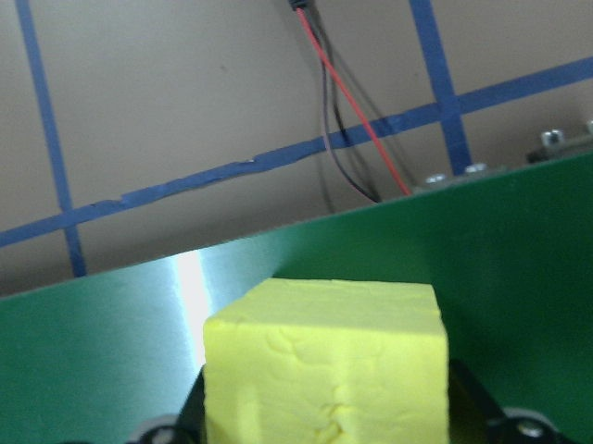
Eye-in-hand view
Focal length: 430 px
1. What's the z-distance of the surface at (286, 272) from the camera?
Roughly 16.7 centimetres.
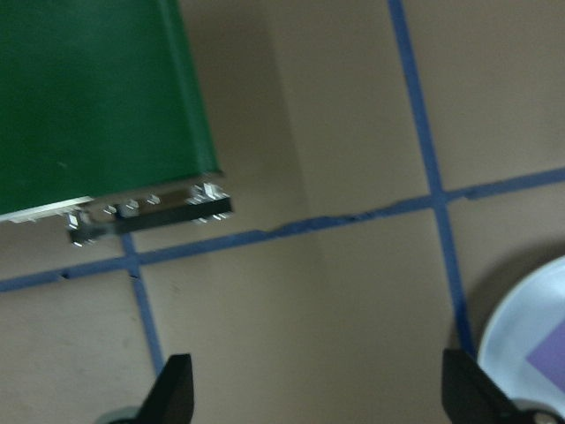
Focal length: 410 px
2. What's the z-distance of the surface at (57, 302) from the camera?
Roughly 34.4 centimetres.
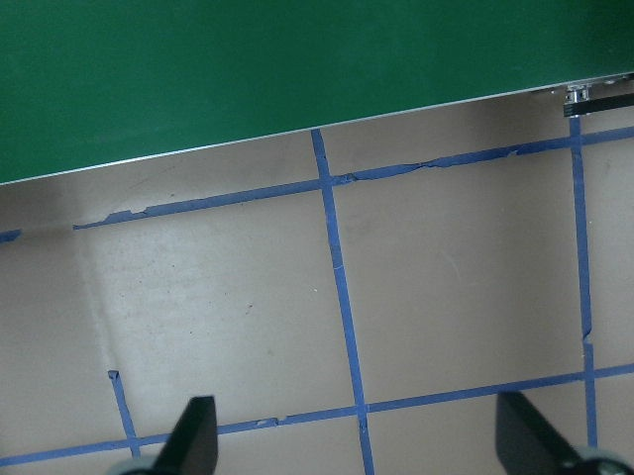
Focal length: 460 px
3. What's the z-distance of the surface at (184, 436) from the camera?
Roughly 12.0 centimetres.
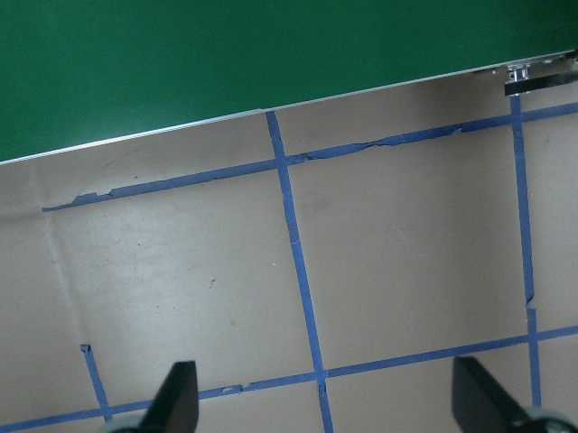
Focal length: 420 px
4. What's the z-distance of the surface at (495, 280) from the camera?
Roughly 45.3 centimetres.
